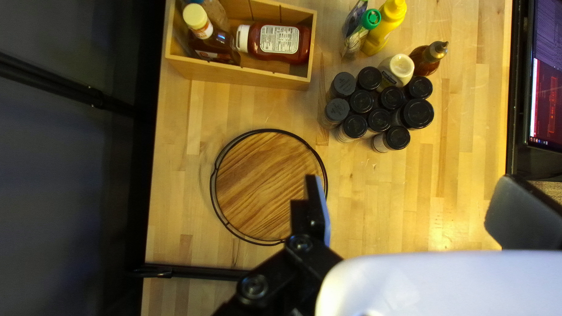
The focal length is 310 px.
Input: From this vantage point, how far off is the surface at column 205, row 240?
Output: 671mm
Input: Is the surface at column 82, row 281 nearer than 1000mm to the camera or not? True or false?
Output: True
Input: How far does the camera sit from the surface at column 408, row 84?
Output: 564mm
Input: Please report the distance between the lens and the surface at column 174, row 131.
Output: 679mm
